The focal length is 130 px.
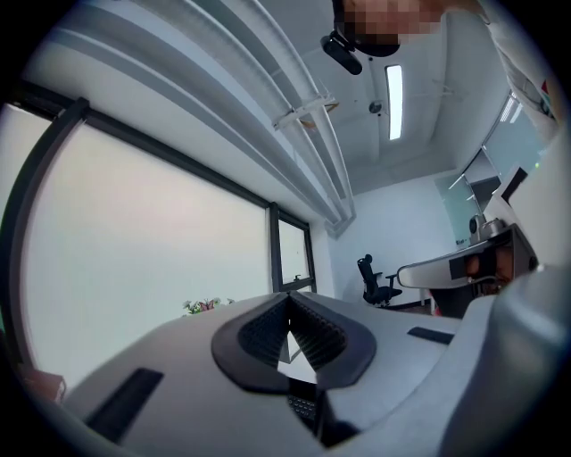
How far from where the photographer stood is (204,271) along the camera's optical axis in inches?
28.62

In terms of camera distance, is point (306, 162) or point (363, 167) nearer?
point (306, 162)

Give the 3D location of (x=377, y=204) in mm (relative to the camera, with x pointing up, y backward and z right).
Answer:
(486, -2504, 1928)

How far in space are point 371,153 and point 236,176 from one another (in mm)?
2988

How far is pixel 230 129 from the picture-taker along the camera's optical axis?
0.69 meters

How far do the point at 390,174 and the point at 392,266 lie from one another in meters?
1.98

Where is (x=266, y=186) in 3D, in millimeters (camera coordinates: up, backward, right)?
(354, -1130, -172)

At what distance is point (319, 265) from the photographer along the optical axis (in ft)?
6.31

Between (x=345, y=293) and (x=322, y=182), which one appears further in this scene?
(x=345, y=293)

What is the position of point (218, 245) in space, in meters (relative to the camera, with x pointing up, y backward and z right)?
(-0.116, -0.856, -0.462)

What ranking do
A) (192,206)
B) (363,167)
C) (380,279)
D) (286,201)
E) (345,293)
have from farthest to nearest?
(363,167) → (345,293) → (380,279) → (286,201) → (192,206)

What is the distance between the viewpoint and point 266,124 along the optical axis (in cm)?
78.8

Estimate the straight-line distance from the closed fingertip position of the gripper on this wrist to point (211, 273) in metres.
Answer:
0.84

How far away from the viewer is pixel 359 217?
2665mm

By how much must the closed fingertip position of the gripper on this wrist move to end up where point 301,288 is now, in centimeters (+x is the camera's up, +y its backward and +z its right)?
(-71.4, -149.6, 17.9)

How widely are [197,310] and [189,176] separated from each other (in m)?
0.82

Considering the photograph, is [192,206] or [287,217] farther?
[287,217]

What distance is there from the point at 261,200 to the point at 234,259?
0.63 meters

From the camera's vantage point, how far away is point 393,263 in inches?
82.99

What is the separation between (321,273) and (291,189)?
51.09 inches

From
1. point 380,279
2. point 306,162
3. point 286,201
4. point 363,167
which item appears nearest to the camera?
point 306,162

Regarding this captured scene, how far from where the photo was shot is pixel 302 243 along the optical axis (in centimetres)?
196.4

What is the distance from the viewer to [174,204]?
64.4cm

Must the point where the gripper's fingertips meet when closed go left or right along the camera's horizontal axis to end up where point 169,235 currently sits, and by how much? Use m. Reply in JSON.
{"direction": "left", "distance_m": 0.638}

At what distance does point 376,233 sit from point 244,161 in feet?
8.78

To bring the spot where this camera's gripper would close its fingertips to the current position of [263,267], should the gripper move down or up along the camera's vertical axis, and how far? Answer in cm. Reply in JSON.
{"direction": "down", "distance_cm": 30.5}

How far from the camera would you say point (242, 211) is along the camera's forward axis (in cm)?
111.6
